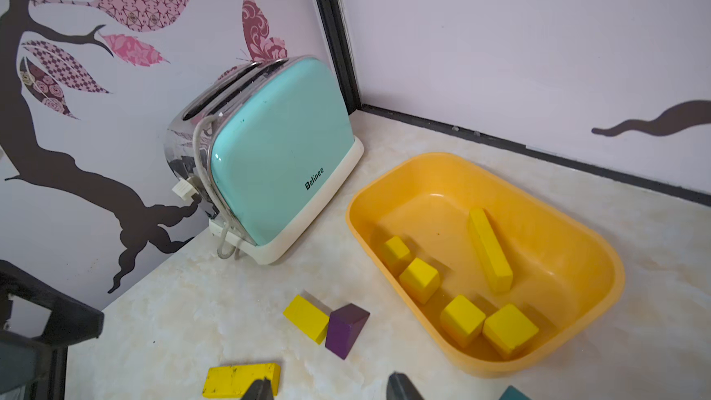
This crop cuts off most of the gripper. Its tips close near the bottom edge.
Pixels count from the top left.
Measured along the approach axis, the fingertips are short of the orange-yellow tub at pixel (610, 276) by 12 cm.
I need to move sideways to line up with the orange-yellow tub, and the move is 22 cm right.
